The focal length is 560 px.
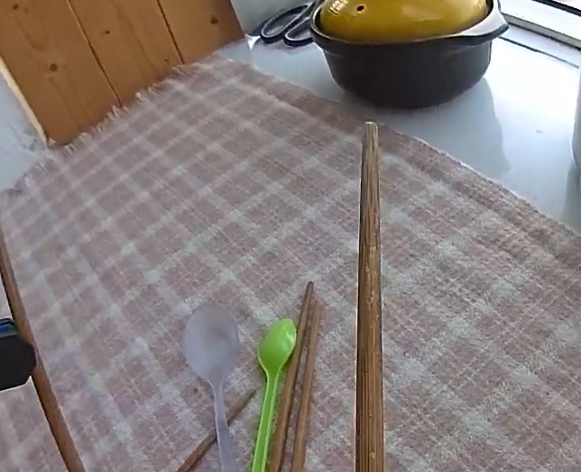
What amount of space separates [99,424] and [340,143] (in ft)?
0.94

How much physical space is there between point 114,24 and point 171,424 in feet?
1.53

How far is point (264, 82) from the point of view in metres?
0.57

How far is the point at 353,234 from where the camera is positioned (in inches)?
15.15

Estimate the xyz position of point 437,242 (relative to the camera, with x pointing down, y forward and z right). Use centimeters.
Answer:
(0.3, 36.0, 9.6)

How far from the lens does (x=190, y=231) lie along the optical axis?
436 millimetres

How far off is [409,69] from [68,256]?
1.072 feet

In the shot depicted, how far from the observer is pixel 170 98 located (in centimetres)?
60.9

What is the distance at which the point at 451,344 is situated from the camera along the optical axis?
0.998 feet

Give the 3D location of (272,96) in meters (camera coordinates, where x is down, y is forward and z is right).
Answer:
(-0.142, 0.549, -0.021)

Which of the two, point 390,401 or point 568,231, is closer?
point 390,401

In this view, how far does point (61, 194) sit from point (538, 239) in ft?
1.47

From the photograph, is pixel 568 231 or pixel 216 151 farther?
pixel 216 151

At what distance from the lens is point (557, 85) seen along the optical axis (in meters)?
0.46

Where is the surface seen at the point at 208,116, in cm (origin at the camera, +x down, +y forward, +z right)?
(-12.2, 55.4, -8.4)

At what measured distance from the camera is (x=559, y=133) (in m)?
0.41

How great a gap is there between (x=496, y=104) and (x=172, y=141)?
30.5cm

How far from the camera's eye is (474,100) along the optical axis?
46.8 centimetres

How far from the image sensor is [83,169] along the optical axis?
1.837ft

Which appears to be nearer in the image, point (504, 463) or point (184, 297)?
point (504, 463)

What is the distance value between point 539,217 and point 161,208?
0.30m

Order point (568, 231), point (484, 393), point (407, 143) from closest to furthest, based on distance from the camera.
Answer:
point (484, 393)
point (568, 231)
point (407, 143)

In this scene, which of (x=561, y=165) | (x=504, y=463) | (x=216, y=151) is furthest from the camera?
(x=216, y=151)
